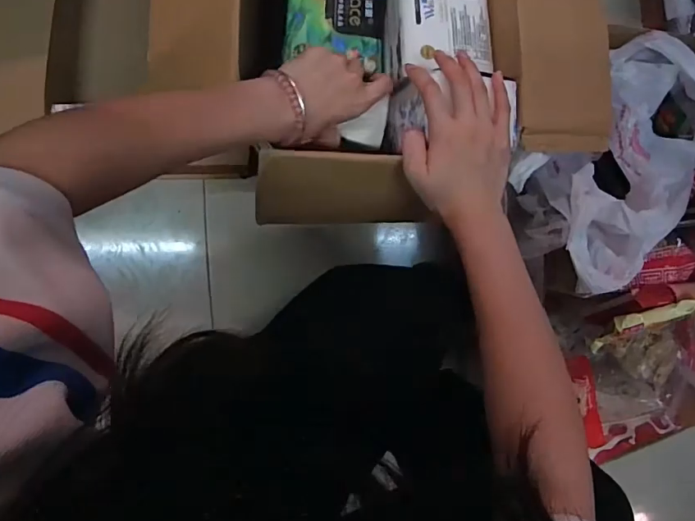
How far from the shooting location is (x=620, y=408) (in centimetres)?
55.2

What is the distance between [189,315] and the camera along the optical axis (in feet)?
2.207

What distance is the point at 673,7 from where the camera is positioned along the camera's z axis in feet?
1.904

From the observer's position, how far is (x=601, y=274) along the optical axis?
0.420 m

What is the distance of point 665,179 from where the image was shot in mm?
501

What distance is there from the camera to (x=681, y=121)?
0.573 metres

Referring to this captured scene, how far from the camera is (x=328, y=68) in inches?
15.04

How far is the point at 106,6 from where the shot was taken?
556 millimetres

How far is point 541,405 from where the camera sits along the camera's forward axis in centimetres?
27.6
